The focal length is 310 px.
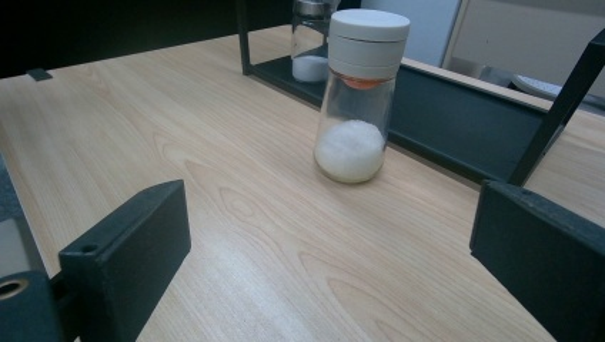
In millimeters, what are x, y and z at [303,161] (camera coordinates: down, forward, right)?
(-10, 325, 1)

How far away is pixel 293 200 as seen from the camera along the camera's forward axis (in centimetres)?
27.8

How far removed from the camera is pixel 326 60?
445 millimetres

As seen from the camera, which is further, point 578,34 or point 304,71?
point 578,34

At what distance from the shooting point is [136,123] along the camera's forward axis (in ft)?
1.213

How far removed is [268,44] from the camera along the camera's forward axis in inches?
25.12

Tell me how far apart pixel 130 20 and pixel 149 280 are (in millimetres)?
720

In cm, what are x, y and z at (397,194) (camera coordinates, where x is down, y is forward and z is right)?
(2.2, 29.1, 8.9)

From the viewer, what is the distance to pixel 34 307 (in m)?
0.048

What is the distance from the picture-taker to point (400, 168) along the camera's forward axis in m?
0.324

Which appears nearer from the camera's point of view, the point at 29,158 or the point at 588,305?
the point at 588,305

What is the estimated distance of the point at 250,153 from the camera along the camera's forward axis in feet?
1.090

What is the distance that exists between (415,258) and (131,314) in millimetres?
212

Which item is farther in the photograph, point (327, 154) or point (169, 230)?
point (327, 154)

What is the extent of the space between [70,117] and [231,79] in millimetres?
222

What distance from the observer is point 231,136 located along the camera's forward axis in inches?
14.09

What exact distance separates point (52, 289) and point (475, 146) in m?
0.376
